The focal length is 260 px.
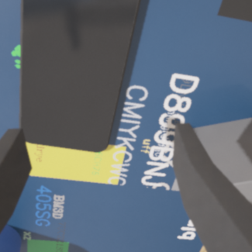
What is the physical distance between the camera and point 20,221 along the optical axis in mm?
284

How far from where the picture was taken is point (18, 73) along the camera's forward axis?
7.57 inches

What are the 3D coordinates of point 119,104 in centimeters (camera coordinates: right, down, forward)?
(-0.5, -1.8, 21.0)

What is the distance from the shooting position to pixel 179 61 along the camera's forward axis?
0.192m

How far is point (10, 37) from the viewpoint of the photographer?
0.582ft

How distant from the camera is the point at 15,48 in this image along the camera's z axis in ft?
0.597

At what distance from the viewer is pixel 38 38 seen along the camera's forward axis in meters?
0.171

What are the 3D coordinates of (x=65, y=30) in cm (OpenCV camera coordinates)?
(-4.0, -6.3, 16.8)

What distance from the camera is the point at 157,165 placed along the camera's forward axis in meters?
0.248

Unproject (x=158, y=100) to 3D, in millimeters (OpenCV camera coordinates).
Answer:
(26, -21, 210)

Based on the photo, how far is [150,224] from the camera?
295 mm

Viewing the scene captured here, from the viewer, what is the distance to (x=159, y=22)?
0.577 feet
